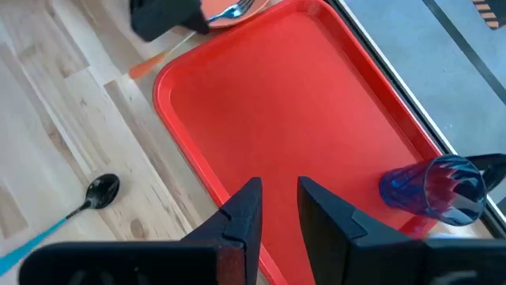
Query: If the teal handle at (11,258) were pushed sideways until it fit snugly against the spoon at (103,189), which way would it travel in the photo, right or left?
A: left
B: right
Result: B: right
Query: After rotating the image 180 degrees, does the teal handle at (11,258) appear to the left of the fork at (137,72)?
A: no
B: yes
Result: A: no
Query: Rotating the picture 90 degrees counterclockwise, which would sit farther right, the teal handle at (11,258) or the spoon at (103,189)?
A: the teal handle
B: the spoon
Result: A: the teal handle
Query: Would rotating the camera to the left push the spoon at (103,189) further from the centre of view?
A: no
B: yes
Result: A: no
